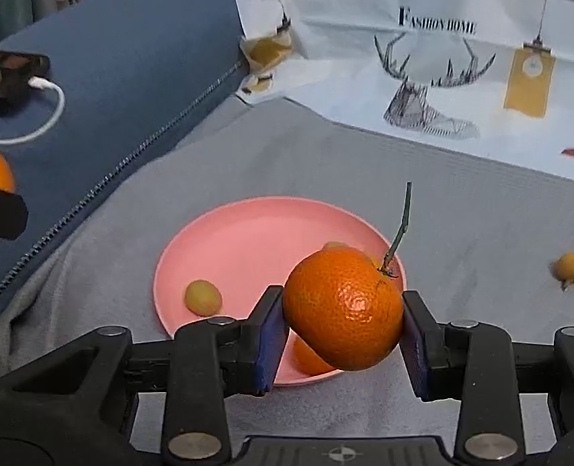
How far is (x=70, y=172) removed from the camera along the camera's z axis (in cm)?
42.5

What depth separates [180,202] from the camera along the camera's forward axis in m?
0.487

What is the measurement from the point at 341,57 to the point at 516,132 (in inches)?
11.32

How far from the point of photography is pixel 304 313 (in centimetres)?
12.9

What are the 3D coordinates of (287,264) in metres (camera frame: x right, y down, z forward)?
(0.000, 0.027, 0.433)

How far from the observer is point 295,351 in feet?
1.166

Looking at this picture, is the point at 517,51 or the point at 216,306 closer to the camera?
the point at 216,306

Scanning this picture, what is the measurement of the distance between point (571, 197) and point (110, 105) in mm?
498

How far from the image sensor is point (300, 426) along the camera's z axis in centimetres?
32.5

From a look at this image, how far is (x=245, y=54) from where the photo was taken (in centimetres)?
70.3

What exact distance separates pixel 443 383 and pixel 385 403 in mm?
258

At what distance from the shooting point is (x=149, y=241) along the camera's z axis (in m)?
0.448

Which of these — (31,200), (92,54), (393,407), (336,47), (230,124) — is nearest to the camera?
(393,407)

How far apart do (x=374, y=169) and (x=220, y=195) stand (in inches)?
6.81

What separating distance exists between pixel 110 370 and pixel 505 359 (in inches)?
2.72

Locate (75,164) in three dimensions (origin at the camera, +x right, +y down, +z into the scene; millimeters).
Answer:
(-195, -59, 431)

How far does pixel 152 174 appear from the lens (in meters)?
0.506

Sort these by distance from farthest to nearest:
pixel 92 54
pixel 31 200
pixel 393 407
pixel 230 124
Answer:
pixel 230 124 → pixel 92 54 → pixel 31 200 → pixel 393 407

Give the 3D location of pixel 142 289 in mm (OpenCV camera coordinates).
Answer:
(-122, 49, 410)

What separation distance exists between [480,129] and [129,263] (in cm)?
45.1

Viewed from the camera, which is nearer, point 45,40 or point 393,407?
point 393,407

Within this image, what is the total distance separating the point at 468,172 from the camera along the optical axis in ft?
1.768
